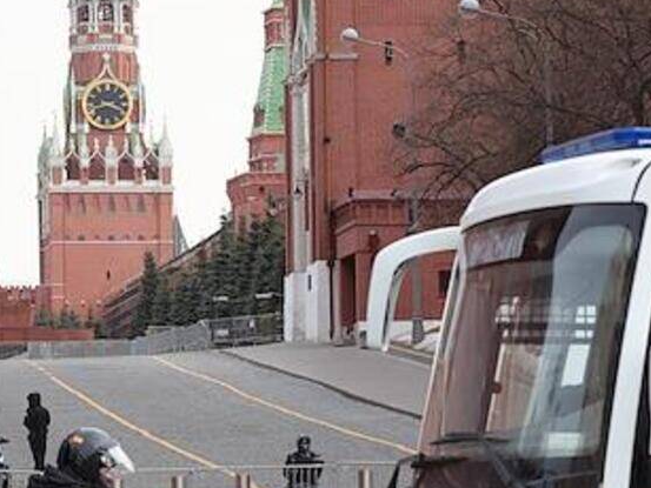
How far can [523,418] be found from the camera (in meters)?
13.5

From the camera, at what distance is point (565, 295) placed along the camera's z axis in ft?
44.5

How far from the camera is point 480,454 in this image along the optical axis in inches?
534

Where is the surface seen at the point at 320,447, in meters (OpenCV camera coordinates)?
(-0.09, 3.95, 62.64)

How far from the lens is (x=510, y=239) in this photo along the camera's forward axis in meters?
14.0

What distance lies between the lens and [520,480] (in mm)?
13298

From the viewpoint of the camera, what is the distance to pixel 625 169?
44.4 ft

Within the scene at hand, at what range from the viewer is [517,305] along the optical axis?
1377 centimetres

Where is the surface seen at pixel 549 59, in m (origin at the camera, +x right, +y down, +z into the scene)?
(5.12, -4.23, 74.15)

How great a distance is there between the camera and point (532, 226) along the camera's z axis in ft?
45.5

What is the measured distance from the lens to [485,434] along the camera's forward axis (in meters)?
13.6

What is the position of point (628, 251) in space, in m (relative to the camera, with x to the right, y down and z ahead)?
(1.25, 0.03, 13.34)
